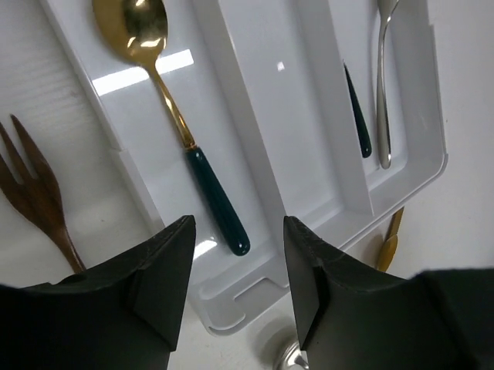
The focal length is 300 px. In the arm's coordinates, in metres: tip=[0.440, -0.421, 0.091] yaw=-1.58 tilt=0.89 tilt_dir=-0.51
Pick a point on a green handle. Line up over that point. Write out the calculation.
Green handle: at (225, 216)
Going straight down, the gripper lands at: (193, 202)
Offset right in the picture: about 0.019 m
Offset up in the picture: about -0.010 m
Picture right, in the arm's axes = (cos(yaw), sin(yaw)) = (cos(-1.58), sin(-1.58)) = (-0.009, -1.000)
Picture up, in the arm's axes = (-sin(yaw), cos(yaw)) = (1.000, -0.009)
Move = offset right * picture right + offset up * picture up = 0.019 * (-0.009, -1.000) + (-0.010) * (1.000, -0.009) = (-0.010, -0.019) m
Target = tip + move = (0.440, -0.421) + (-0.010, -0.019) = (0.430, -0.440) m
Distance to move = sqrt((-0.010)^2 + (-0.019)^2) = 0.021 m
Already lined up (within 0.02 m)? 0.021 >= 0.02, so no
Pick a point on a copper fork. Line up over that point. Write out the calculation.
Copper fork: at (36, 198)
Going straight down, the gripper lands at: (193, 202)
Offset right in the picture: about -0.087 m
Offset up in the picture: about 0.011 m
Picture right, in the arm's axes = (cos(yaw), sin(yaw)) = (cos(-1.58), sin(-1.58)) = (-0.009, -1.000)
Picture up, in the arm's axes = (-sin(yaw), cos(yaw)) = (1.000, -0.009)
Move = offset right * picture right + offset up * picture up = -0.087 * (-0.009, -1.000) + 0.011 * (1.000, -0.009) = (0.012, 0.087) m
Target = tip + move = (0.440, -0.421) + (0.012, 0.087) = (0.452, -0.334) m
Distance to move = sqrt(0.012^2 + 0.087^2) = 0.088 m
Already lined up (within 0.02 m)? 0.088 >= 0.02, so no
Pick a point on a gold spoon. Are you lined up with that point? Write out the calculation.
Gold spoon: at (133, 26)
Going straight down, the gripper lands at: (193, 202)
Offset right in the picture: about -0.035 m
Offset up in the picture: about 0.102 m
Picture right, in the arm's axes = (cos(yaw), sin(yaw)) = (cos(-1.58), sin(-1.58)) = (-0.009, -1.000)
Picture up, in the arm's axes = (-sin(yaw), cos(yaw)) = (1.000, -0.009)
Move = offset right * picture right + offset up * picture up = -0.035 * (-0.009, -1.000) + 0.102 * (1.000, -0.009) = (0.102, 0.034) m
Target = tip + move = (0.440, -0.421) + (0.102, 0.034) = (0.542, -0.387) m
Distance to move = sqrt(0.102^2 + 0.034^2) = 0.108 m
Lined up (within 0.02 m)? 0.108 >= 0.02, so no
